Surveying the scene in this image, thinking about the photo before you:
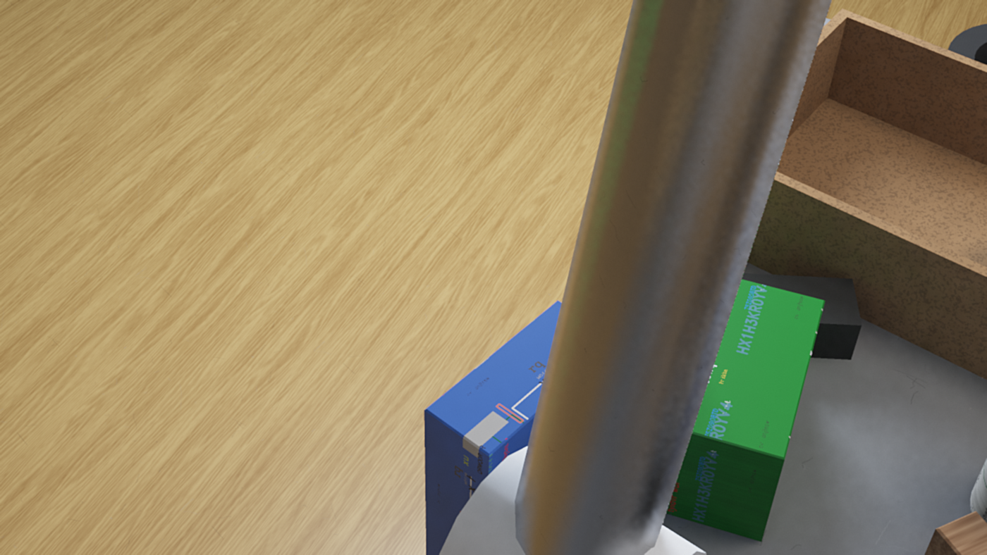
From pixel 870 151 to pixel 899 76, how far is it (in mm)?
57

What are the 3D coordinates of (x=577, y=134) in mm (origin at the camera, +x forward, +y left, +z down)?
(2102, -128, -218)

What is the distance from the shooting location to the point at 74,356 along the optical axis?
1752 millimetres

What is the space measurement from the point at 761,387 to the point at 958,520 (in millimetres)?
127

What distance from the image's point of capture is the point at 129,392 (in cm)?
171.3

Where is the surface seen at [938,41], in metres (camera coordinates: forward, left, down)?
(2.303, -0.741, -0.393)

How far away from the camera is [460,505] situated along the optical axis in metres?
0.61

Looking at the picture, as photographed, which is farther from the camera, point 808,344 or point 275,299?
point 275,299

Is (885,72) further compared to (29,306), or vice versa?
(29,306)

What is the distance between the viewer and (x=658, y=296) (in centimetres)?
42.3

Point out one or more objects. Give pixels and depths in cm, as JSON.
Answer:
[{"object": "box", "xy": [748, 411], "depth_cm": 72.5}]

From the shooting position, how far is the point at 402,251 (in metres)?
1.91

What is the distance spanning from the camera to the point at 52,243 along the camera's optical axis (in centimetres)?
190.0

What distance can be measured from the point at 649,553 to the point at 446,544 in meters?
0.08

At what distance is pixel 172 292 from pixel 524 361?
4.283 ft

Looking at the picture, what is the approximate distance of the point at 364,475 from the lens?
1631mm

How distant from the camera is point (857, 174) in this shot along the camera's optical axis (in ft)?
3.21

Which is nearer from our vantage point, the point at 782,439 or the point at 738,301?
the point at 782,439
